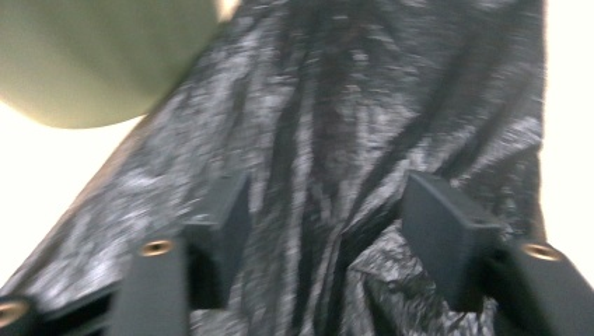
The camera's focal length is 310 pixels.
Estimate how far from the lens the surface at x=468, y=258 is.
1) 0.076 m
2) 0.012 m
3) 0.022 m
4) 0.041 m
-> 1
